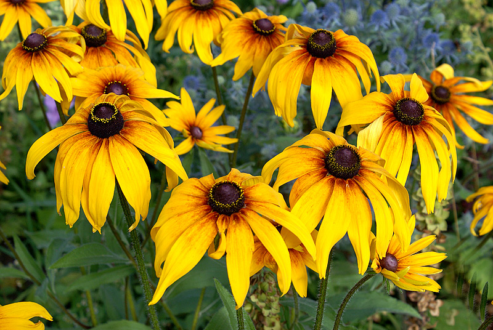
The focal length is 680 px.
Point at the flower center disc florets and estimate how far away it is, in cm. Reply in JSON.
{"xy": [105, 120], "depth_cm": 39.9}
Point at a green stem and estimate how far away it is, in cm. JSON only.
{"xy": [242, 118], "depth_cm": 58.5}
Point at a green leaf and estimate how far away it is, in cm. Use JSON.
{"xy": [88, 257], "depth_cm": 53.4}
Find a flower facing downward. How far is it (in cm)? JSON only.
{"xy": [225, 220], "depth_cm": 38.2}
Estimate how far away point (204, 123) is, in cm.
59.7
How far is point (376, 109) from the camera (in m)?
0.447
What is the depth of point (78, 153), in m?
0.398
